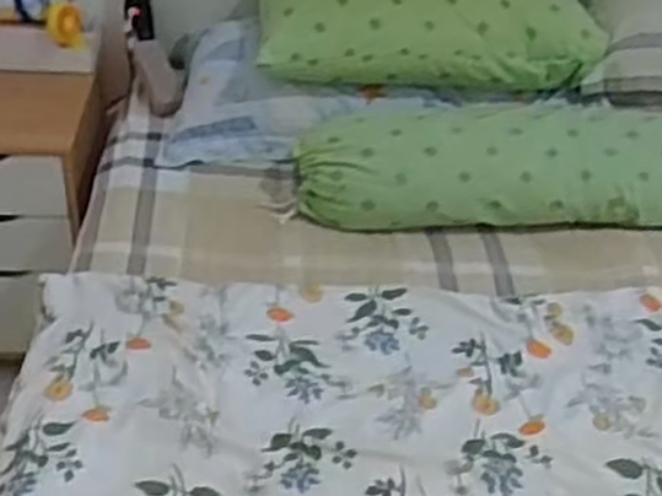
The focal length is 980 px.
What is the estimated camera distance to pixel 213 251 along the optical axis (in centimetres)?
157.5

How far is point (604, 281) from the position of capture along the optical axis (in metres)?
1.600

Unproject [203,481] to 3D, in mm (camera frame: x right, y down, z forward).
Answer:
(-156, 285, 1184)

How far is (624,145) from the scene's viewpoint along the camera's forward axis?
5.587ft

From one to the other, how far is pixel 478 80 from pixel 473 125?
144 mm

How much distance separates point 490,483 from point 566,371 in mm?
263

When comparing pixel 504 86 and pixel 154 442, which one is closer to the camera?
pixel 154 442

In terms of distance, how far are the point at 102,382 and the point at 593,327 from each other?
0.717 metres

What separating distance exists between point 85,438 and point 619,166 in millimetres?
1011

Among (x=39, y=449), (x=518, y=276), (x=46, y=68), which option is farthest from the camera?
(x=46, y=68)

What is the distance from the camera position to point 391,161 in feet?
5.351

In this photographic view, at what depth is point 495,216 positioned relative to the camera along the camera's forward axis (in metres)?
1.680

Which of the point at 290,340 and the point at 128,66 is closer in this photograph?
the point at 290,340

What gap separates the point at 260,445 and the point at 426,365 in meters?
0.277

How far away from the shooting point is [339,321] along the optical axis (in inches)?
56.90

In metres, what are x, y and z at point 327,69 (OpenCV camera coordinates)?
(-0.007, -0.321, 1.765)

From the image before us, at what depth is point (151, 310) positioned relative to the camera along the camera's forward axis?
4.684 feet

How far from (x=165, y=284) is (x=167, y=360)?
0.170m

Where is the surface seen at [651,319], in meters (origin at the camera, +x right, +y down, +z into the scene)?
(0.484, 0.109, 1.482)

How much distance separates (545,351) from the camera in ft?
4.635

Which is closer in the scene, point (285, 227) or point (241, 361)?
point (241, 361)

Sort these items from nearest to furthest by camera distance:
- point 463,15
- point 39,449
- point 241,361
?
1. point 39,449
2. point 241,361
3. point 463,15

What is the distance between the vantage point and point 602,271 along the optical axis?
63.86 inches
